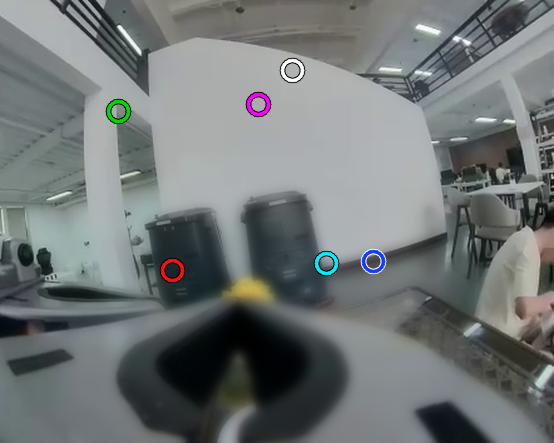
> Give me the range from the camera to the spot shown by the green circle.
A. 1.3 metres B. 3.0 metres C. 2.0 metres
A
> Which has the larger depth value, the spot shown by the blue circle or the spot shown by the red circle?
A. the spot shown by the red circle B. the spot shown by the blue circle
B
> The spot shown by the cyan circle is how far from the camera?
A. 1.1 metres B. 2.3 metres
B
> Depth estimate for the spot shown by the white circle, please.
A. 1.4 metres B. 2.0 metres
B
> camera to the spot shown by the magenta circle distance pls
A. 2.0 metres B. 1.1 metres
A
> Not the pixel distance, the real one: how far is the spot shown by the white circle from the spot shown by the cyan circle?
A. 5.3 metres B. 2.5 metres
B
